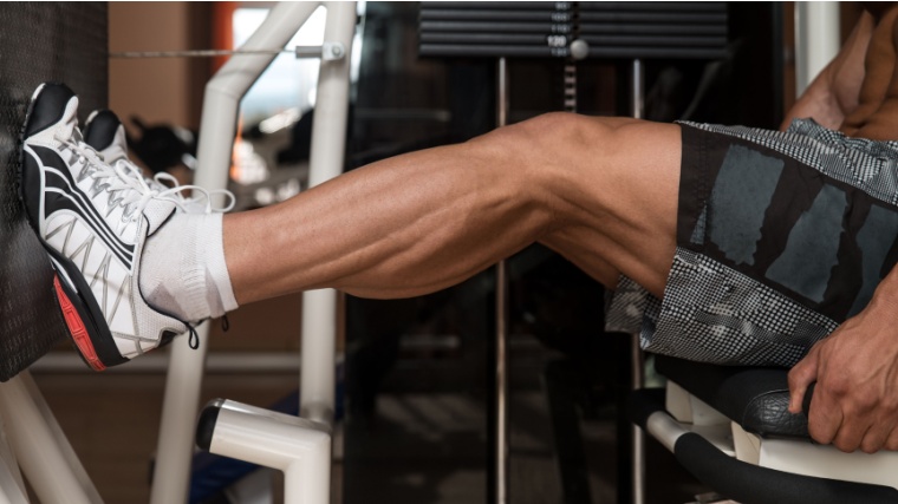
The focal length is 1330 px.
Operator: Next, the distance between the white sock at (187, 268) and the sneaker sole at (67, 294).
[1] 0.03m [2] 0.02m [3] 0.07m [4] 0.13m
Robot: [4] 0.13m
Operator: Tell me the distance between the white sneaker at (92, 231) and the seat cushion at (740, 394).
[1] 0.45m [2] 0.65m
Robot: [2] 0.65m
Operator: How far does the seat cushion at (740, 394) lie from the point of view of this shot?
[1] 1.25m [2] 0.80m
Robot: [1] 1.25m
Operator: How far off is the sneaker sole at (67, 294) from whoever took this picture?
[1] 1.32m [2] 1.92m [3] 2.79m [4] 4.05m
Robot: [1] 1.32m
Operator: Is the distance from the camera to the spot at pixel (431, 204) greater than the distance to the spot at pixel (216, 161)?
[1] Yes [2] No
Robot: [2] No
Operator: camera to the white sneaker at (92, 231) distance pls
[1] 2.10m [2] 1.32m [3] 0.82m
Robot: [2] 1.32m
